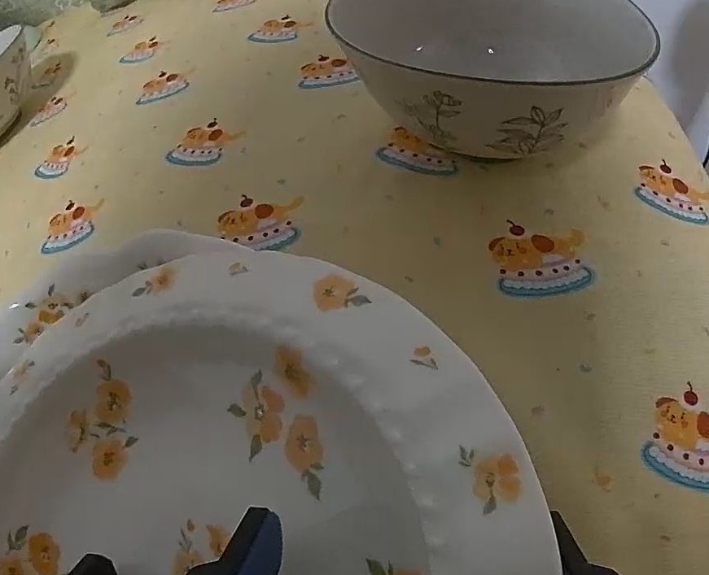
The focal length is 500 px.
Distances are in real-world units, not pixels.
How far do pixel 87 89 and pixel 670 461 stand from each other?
420 millimetres

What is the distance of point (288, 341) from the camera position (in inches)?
4.96

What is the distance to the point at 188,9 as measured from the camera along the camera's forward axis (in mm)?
368

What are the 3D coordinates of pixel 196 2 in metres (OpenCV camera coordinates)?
(-0.139, -0.254, 0.372)

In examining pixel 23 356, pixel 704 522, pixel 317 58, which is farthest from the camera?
pixel 317 58

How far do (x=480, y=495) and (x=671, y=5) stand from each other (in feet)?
2.217

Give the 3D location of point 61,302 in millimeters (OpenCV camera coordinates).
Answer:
(-112, 0, 169)

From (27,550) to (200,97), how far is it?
251 mm

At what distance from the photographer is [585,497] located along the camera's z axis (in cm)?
13.3

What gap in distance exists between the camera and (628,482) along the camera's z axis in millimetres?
133

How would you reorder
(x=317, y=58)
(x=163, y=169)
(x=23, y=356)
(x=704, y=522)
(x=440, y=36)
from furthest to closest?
(x=317, y=58) > (x=163, y=169) > (x=440, y=36) > (x=23, y=356) > (x=704, y=522)

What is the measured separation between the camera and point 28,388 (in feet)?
0.475

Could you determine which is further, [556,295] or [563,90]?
[556,295]

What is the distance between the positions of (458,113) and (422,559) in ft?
0.434

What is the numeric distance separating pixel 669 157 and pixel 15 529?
1.041ft

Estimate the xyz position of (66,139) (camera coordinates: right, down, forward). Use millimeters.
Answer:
(-195, -110, 292)

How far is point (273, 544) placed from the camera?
0.343ft

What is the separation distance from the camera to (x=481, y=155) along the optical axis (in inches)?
7.32

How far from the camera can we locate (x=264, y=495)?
0.131 m

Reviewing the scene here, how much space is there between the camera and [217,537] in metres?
0.130

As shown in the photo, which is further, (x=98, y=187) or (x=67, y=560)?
(x=98, y=187)

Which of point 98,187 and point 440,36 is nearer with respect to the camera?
point 440,36
